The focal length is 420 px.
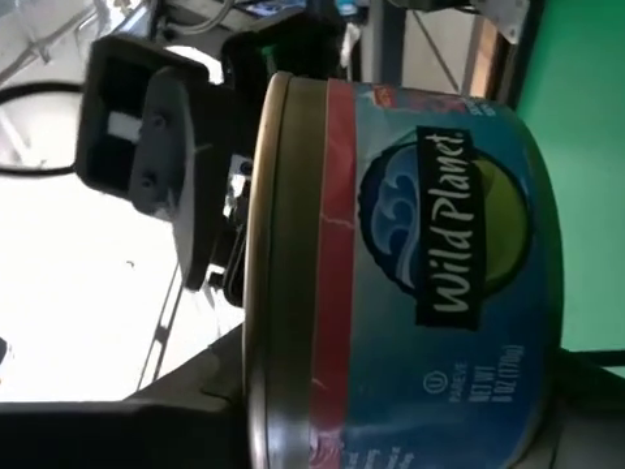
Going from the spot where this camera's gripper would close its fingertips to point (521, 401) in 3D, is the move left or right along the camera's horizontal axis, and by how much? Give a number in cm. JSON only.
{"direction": "right", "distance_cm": 1.8}

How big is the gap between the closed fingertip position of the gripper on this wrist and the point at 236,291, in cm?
11.8

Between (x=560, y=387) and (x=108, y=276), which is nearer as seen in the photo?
(x=560, y=387)

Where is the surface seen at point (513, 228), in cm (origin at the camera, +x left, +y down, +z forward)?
(-3.2, -0.1, 6.6)

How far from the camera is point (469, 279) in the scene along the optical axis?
6.3 centimetres

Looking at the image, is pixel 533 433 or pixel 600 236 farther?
pixel 600 236

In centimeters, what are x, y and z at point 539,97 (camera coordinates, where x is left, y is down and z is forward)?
(-25.3, -15.3, 45.6)

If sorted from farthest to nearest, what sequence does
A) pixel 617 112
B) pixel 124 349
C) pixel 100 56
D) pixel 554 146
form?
pixel 124 349 → pixel 554 146 → pixel 617 112 → pixel 100 56

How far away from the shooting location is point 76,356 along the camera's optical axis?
2902 millimetres

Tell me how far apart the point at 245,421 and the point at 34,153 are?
3513 millimetres

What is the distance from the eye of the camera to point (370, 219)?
0.064 m

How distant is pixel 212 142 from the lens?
0.456 feet

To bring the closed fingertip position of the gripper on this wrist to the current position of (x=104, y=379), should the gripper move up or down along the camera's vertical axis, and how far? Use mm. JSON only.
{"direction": "down", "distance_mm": 981}

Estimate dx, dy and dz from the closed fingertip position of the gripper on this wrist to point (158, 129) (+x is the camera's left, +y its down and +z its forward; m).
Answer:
(0.071, -0.058, 0.046)

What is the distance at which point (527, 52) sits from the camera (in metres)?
0.479

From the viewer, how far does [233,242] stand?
22.0cm

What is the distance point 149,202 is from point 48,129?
351.2 cm

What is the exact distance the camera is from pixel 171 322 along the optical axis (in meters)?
3.213

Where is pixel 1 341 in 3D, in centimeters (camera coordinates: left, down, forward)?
(177.9, 61.7, 248.0)

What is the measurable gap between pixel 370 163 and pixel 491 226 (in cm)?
2.2

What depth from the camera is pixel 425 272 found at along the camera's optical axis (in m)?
0.063

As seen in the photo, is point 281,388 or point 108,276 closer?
point 281,388

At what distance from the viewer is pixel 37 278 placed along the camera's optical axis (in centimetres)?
288.0

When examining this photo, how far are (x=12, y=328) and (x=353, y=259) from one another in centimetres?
330.0

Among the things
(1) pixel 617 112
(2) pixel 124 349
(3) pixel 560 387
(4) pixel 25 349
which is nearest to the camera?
(3) pixel 560 387

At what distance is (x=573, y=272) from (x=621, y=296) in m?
0.072
